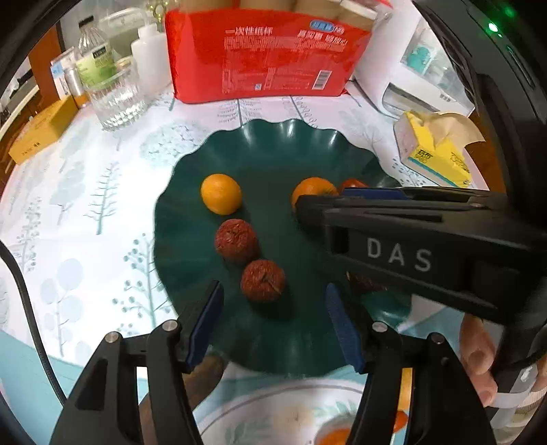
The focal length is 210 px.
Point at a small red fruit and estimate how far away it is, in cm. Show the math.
Position in the image: (263, 280)
Edges: (242, 277), (284, 285)
Size in the image = √((284 - 242)² + (285 - 277)²) = 43 px
Real size ≈ 2.9 cm
Depth = focal length × real size / size in the image = 210 × 2.9 / 43 = 14.2 cm
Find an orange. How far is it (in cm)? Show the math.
Position in the image: (221, 192)
Edges: (221, 174), (221, 215)
Size in the image = 215 - 174 = 41 px
Real size ≈ 3.3 cm
Depth = focal length × real size / size in the image = 210 × 3.3 / 41 = 16.9 cm
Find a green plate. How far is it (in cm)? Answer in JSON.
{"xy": [287, 335], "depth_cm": 14.1}
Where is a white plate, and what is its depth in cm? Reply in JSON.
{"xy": [306, 410], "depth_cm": 12.4}
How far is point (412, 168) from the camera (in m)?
0.251
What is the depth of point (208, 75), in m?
0.202
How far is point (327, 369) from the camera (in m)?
0.120
